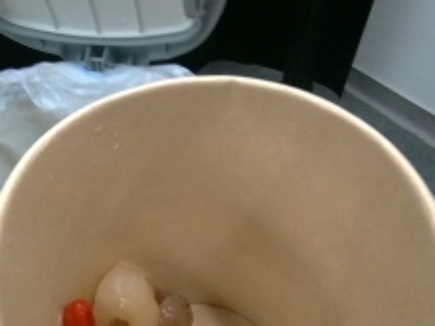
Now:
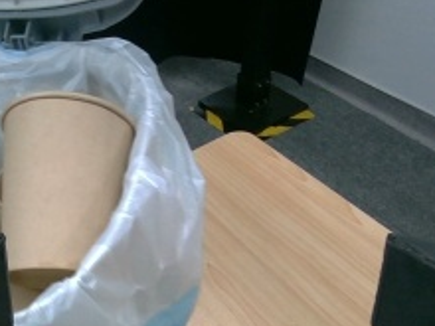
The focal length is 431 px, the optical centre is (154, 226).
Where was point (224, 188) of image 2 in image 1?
hidden
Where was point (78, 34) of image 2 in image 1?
[145, 59]
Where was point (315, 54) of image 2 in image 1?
[358, 66]
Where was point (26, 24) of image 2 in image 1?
[104, 50]
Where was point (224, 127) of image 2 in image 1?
hidden
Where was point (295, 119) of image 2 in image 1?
hidden
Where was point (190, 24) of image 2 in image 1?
[237, 30]
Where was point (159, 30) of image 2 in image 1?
hidden
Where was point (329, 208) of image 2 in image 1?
hidden
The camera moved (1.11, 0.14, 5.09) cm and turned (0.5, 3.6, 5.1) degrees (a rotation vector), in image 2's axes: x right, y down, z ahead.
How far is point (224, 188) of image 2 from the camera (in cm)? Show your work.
Same point in image 1: hidden, so can't triangulate
Depth by eye ≈ 51.8 cm
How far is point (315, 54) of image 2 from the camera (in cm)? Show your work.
Same point in image 1: (358, 66)
Lens distortion: small
Without the rotation = (358, 66) rotated by (-0.5, -3.6, -5.1) degrees = (311, 59)
Shift in y = 59 − 54 = 5 px, too small to triangulate
Depth by eye ≈ 170.5 cm
